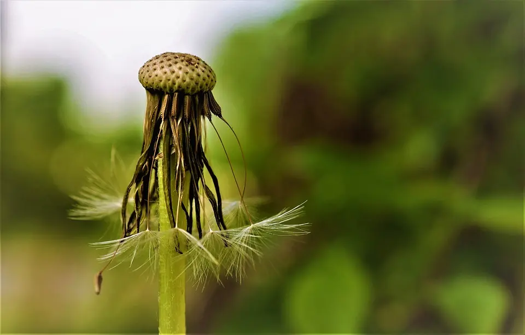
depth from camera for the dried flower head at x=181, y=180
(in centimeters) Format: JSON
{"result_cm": 6.9}
